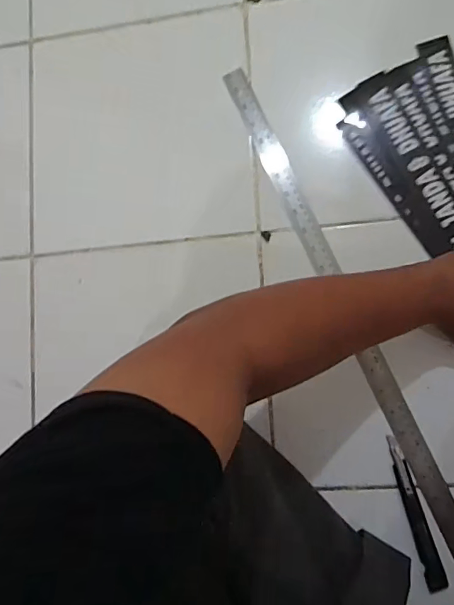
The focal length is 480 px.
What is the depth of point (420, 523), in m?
0.514
